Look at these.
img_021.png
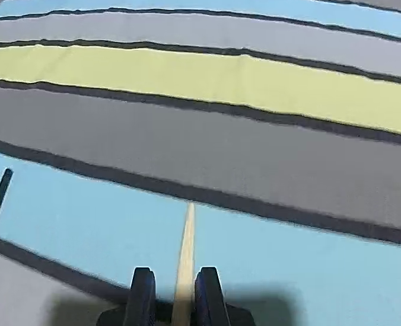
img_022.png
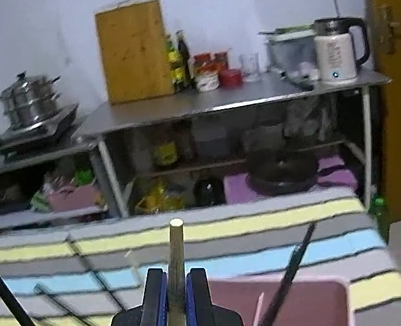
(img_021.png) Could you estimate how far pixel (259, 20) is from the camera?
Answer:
Roughly 24.0cm.
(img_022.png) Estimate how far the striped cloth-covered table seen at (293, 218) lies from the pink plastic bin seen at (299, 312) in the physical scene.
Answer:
Somewhere around 32.4cm.
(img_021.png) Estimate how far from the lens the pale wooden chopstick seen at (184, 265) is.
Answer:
13.0cm, roughly.
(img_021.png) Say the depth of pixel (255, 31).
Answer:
It's 23.1cm away.
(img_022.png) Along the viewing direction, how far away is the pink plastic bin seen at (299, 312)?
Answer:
Depth: 27.9cm.
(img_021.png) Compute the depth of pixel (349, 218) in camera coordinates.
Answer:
13.5cm, roughly.
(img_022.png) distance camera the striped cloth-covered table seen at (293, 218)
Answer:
The striped cloth-covered table seen at (293, 218) sits about 59.3cm away.
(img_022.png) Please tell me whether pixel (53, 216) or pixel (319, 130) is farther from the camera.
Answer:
Pixel (319, 130), by depth.
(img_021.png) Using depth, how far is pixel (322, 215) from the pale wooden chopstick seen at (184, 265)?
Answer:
Roughly 5.7cm in a straight line.
